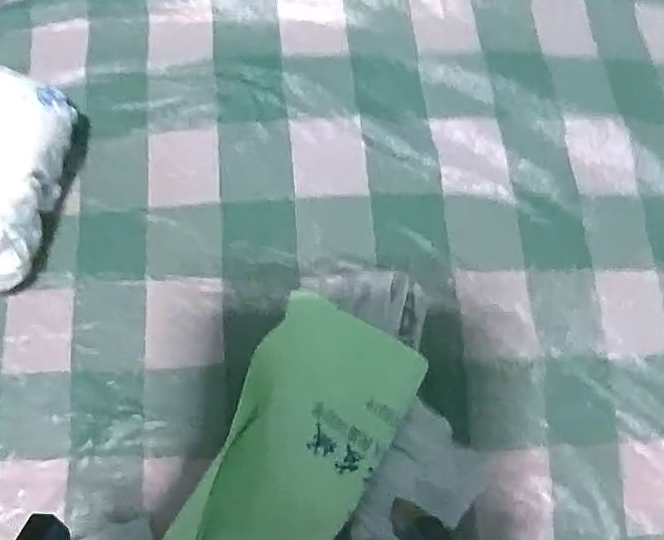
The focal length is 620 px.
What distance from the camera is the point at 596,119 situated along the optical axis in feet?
0.848

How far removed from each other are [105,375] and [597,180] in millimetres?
218

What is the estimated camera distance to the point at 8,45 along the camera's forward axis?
26.6 centimetres

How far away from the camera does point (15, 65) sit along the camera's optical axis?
0.264 meters

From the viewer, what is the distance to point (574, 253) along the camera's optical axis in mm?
240

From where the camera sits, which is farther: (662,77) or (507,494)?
(662,77)

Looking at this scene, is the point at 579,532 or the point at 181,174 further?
the point at 181,174

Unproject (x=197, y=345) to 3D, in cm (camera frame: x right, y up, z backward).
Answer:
(-5.0, -2.8, -22.6)

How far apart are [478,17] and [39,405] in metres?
0.255

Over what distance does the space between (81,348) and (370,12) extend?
0.636 feet

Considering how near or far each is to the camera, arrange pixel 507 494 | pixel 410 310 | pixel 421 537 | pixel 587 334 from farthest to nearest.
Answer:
pixel 587 334 → pixel 507 494 → pixel 410 310 → pixel 421 537

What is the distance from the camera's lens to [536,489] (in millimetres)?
205

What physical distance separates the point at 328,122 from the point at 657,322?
0.520 ft

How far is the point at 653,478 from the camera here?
20.4 centimetres

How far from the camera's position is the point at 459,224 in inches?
9.65

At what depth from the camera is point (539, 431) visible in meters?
0.214

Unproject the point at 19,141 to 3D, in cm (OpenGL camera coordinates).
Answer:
(-11.8, 5.4, -21.6)

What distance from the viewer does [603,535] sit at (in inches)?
7.73

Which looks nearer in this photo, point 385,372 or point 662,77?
point 385,372

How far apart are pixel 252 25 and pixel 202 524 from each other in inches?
8.40

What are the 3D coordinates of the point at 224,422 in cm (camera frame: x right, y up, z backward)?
(-3.8, -5.4, -21.5)

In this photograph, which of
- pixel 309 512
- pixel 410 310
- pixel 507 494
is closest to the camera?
pixel 309 512

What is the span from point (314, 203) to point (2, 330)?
136 millimetres
